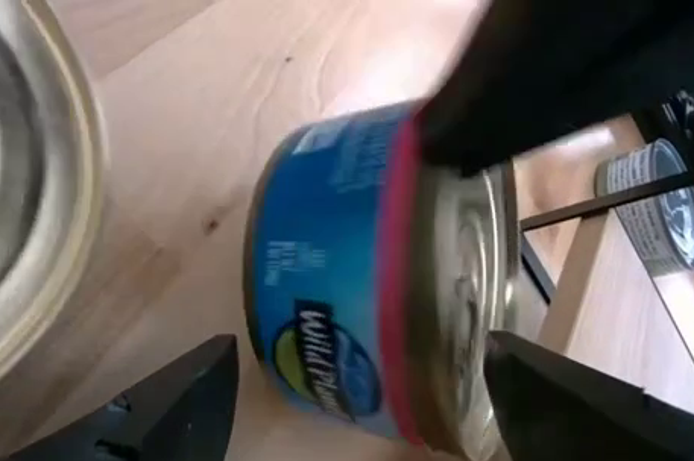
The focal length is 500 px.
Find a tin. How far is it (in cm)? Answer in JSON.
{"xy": [381, 241], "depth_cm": 9.0}
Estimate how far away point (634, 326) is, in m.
0.19
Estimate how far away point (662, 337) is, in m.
0.21
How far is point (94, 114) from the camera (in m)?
0.12
